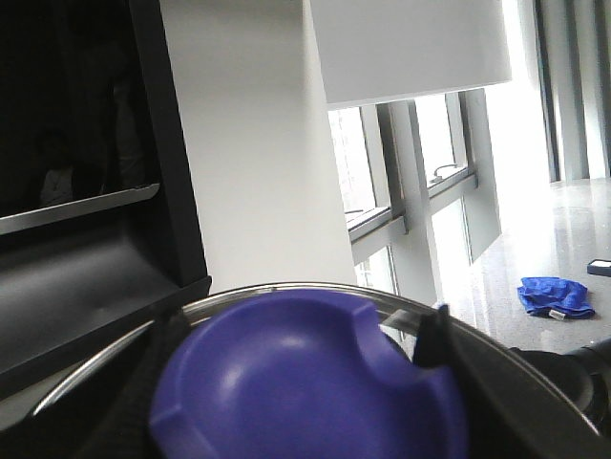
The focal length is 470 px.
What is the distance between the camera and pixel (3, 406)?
15.3 inches.
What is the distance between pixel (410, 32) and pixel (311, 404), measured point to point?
52.1 inches.
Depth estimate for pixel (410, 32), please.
50.1 inches.
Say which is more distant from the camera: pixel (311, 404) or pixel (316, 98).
Pixel (316, 98).
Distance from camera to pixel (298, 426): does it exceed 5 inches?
No.
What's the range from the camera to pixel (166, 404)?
3.0 inches.
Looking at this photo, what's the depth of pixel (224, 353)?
3.5 inches.
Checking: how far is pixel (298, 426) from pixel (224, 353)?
0.8 inches.
